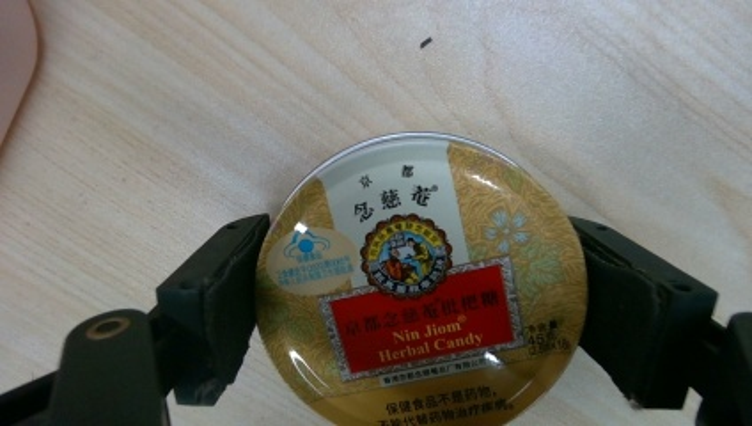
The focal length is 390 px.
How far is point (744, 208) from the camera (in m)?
0.096
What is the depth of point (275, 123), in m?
0.097
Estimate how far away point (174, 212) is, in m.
0.103
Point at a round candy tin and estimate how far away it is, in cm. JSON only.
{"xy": [421, 293], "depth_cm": 7.1}
